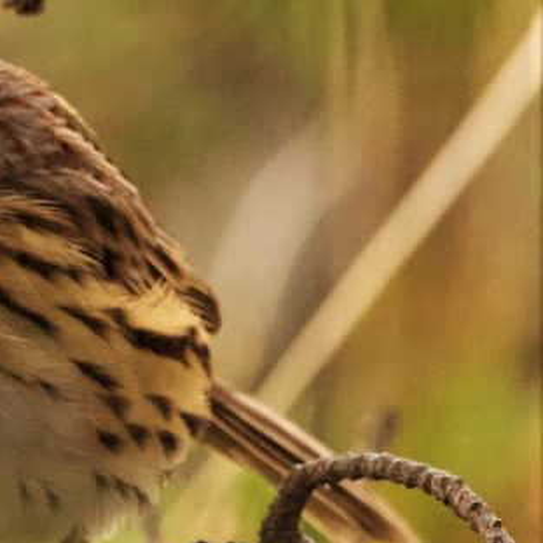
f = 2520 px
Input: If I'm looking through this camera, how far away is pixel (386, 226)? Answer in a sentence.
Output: From the viewpoint of this photo, pixel (386, 226) is 0.292 m away.
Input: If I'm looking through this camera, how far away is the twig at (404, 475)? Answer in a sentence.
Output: From the viewpoint of this photo, the twig at (404, 475) is 0.222 m away.
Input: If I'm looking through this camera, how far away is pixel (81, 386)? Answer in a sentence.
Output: From the viewpoint of this photo, pixel (81, 386) is 0.254 m away.
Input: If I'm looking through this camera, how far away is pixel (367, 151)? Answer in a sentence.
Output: From the viewpoint of this photo, pixel (367, 151) is 0.288 m away.
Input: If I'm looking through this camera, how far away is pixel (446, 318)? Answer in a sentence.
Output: From the viewpoint of this photo, pixel (446, 318) is 0.297 m away.
